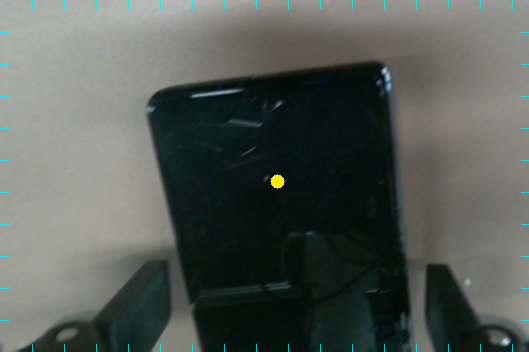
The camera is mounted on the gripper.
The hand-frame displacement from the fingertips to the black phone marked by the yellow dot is zero centimetres to the left, four centimetres up and three centimetres back.
